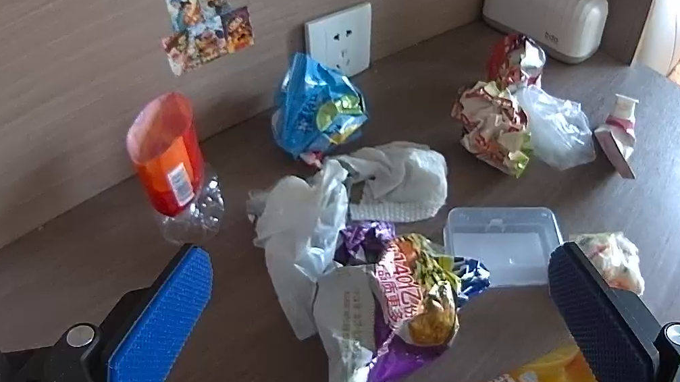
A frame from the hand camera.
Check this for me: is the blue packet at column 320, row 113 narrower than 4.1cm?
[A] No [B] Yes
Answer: A
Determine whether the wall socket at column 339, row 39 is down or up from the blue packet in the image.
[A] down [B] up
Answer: B
